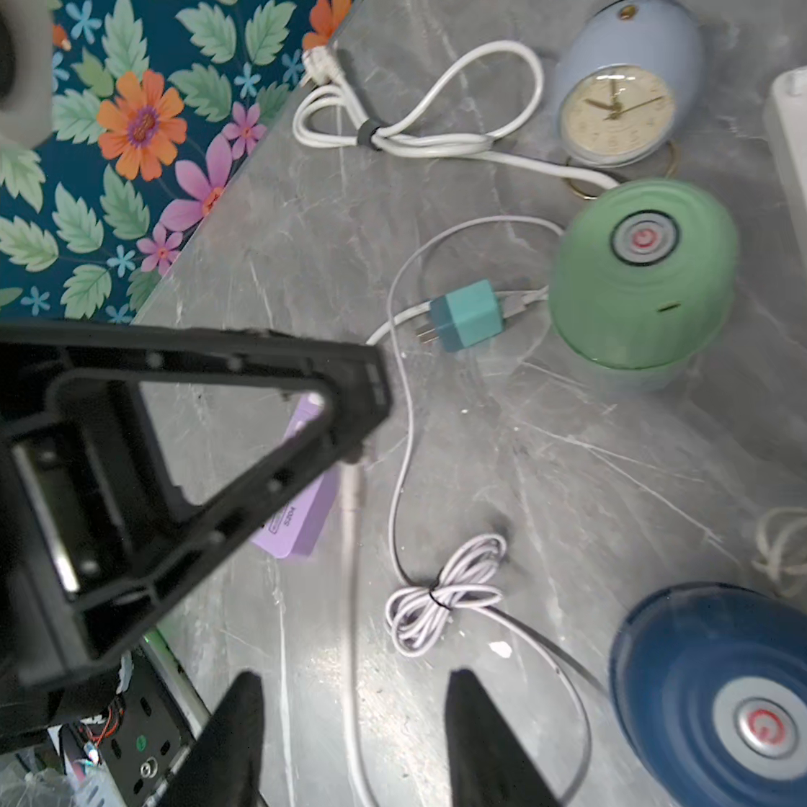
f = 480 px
gripper lateral delta to the teal adapter	Right by 86 mm
jaw tips to the teal adapter forward along the gripper's axis	275 mm
